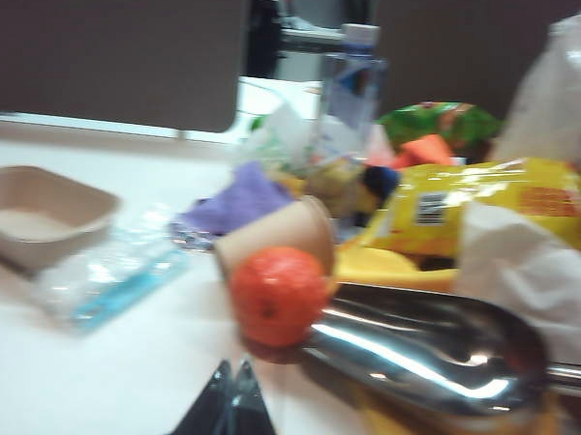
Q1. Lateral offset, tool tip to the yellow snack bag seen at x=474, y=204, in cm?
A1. Around 17.8 cm right.

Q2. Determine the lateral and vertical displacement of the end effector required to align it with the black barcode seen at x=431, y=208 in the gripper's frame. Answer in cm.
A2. The gripper should go 14.9 cm right and 12.5 cm down.

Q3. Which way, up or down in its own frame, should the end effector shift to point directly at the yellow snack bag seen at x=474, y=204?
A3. It's down in the gripper's frame.

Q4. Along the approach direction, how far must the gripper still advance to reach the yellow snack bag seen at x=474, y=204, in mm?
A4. 275 mm from the fingertips.

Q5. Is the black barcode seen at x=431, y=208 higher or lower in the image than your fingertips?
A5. In the image, the black barcode seen at x=431, y=208 appears higher than the fingertips.

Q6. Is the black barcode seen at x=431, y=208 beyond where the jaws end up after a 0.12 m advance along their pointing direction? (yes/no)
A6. yes

